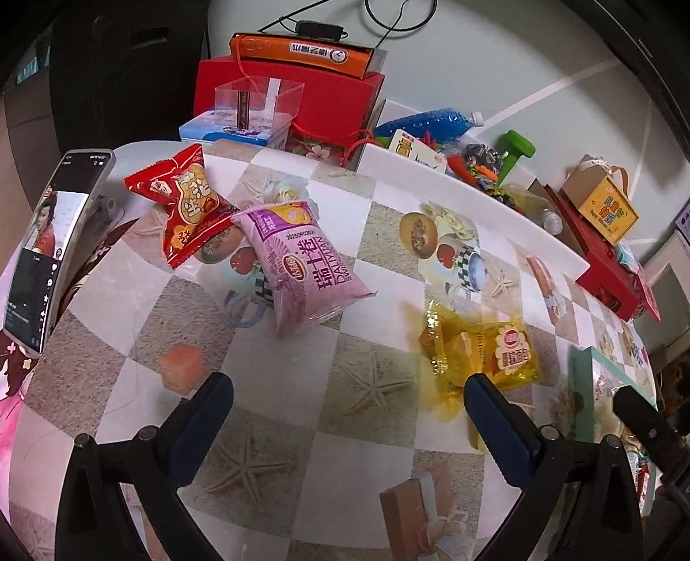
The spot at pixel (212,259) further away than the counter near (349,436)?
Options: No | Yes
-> Yes
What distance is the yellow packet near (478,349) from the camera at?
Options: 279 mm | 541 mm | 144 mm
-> 144 mm
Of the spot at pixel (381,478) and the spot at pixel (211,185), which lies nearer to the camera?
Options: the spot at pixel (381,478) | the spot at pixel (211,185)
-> the spot at pixel (381,478)
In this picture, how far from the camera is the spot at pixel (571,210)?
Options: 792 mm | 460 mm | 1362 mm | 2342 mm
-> 460 mm
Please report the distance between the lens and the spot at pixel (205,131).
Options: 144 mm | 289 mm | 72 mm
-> 289 mm
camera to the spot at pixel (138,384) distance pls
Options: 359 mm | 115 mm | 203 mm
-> 115 mm
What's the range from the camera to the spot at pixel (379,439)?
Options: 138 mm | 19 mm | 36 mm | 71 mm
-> 138 mm
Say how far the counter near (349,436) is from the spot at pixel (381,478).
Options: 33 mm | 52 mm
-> 33 mm
